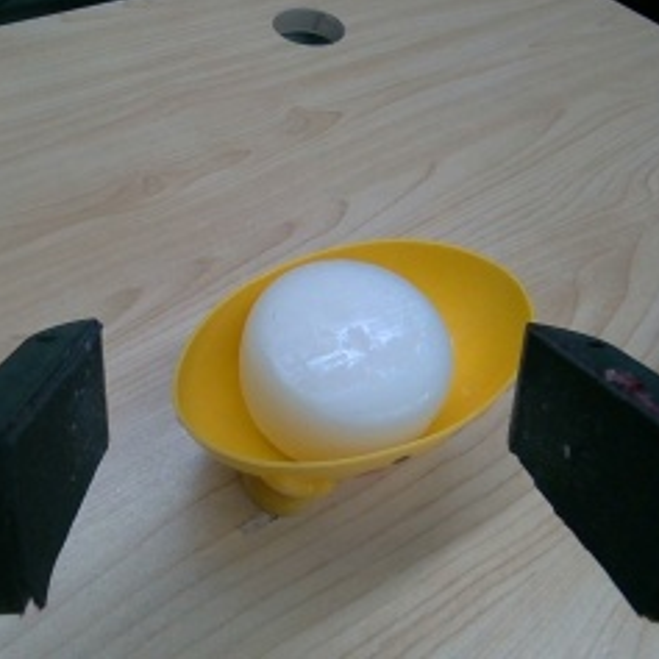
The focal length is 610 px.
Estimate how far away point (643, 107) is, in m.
0.386
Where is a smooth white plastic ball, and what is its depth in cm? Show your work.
Position in the image: (346, 357)
Endpoints: (239, 367), (452, 349)
Size in the image = sqrt((452 - 239)^2 + (367 - 349)^2) = 214 px
Real size ≈ 6.5 cm
Depth = focal length * real size / size in the image = 610 * 6.5 / 214 = 18.5 cm
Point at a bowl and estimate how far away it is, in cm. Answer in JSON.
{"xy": [476, 296], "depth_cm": 21.6}
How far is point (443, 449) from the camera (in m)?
0.232
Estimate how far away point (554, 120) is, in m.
0.368
